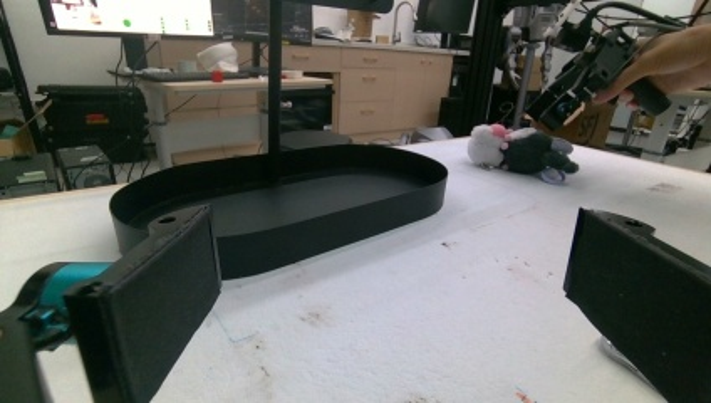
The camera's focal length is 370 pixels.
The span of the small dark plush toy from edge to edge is 56 mm.
